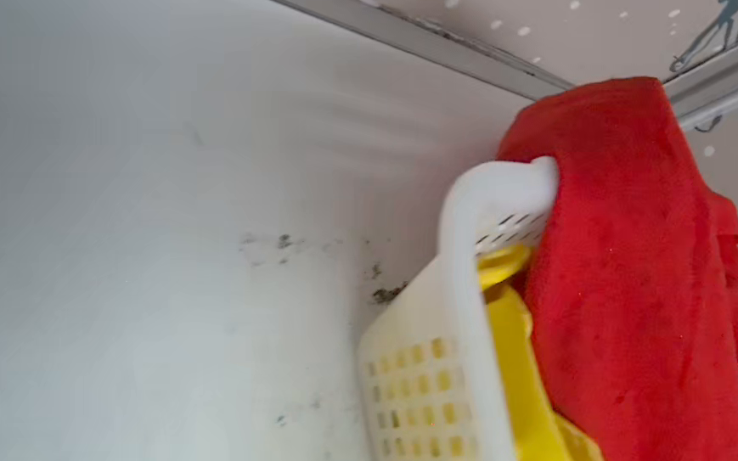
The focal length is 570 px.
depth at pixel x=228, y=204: 10 inches
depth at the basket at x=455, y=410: 7 inches
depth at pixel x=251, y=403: 9 inches
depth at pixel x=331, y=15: 14 inches
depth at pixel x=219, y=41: 11 inches
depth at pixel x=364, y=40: 13 inches
